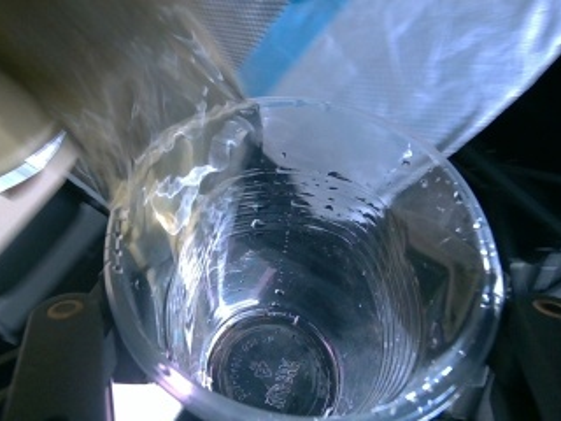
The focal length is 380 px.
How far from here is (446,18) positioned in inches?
7.75

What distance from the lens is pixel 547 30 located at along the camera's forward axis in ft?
0.675

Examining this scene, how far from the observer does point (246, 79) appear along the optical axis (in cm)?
24.1

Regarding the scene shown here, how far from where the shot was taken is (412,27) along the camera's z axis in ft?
0.657

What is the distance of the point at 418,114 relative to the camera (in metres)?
0.232

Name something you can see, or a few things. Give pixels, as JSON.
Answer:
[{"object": "cup", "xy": [300, 290]}]

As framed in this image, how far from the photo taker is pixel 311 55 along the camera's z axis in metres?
0.218

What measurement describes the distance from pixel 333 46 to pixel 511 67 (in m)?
0.095

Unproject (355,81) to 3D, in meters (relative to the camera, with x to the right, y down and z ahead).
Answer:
(0.043, -0.075, 0.225)

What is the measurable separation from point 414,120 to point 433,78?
27 mm

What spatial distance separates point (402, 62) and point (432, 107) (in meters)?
0.034

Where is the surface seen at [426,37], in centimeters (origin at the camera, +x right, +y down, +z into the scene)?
(7.5, -9.0, 20.3)

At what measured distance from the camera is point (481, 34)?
0.202 meters

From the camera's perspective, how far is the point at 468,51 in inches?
8.16
